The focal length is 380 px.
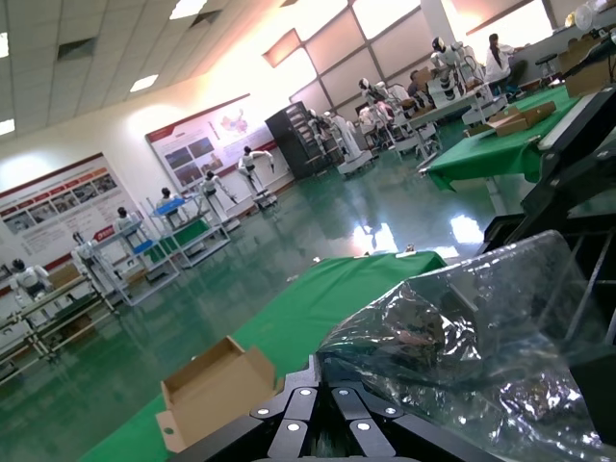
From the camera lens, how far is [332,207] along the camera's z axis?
234.22 inches

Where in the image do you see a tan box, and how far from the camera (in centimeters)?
(217, 391), 99.5 centimeters

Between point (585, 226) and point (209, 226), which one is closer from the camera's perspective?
point (585, 226)

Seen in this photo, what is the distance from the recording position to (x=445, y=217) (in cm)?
358.4

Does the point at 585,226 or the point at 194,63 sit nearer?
the point at 585,226

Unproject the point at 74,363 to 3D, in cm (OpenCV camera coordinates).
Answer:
(-315.6, 183.1, 511.1)

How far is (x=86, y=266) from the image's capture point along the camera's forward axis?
6148mm

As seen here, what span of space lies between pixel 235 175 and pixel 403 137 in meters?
4.002

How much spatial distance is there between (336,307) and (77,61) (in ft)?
20.555

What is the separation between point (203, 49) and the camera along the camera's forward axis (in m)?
7.512

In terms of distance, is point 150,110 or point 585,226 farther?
point 150,110

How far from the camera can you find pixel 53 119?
6.964 metres

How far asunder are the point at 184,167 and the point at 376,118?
421.2 cm

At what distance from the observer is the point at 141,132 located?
7926mm

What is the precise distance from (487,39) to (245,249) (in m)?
5.382

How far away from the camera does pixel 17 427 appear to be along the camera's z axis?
3997mm

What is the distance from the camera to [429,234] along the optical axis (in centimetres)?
338.6

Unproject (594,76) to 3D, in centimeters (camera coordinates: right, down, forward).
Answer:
(142.4, -75.4, 184.1)
